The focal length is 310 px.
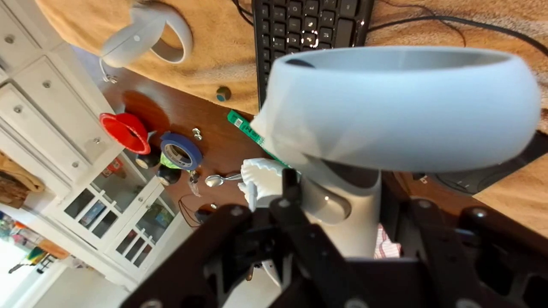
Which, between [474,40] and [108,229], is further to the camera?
[108,229]

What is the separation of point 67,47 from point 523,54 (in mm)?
1848

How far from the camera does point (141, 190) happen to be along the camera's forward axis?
2.557 meters

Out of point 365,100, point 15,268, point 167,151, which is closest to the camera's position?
point 365,100

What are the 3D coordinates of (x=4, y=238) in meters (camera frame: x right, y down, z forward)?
(-1.602, 0.490, 1.855)

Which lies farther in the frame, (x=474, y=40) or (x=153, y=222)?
(x=153, y=222)

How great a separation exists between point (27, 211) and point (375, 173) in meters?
2.186

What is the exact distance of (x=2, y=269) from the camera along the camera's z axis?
1912 millimetres

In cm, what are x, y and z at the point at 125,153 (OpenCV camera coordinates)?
(-113.9, -1.3, 237.2)

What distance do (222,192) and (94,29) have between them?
1.745ft

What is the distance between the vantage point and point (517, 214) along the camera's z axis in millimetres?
478

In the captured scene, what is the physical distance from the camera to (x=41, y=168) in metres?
1.712

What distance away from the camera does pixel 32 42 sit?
1.428 meters

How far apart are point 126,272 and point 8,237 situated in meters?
0.823

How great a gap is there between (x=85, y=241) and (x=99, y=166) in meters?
0.536

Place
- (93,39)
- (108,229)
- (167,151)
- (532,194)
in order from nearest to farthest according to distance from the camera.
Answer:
(532,194), (93,39), (167,151), (108,229)

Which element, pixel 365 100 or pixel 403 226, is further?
pixel 403 226

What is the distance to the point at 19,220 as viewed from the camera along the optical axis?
176.8cm

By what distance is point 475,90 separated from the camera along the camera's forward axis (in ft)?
0.293

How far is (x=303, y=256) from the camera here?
0.290 feet

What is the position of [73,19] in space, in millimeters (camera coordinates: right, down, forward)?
(-386, -259, 600)

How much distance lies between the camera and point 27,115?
1528 millimetres

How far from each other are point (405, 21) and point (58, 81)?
178.2 centimetres
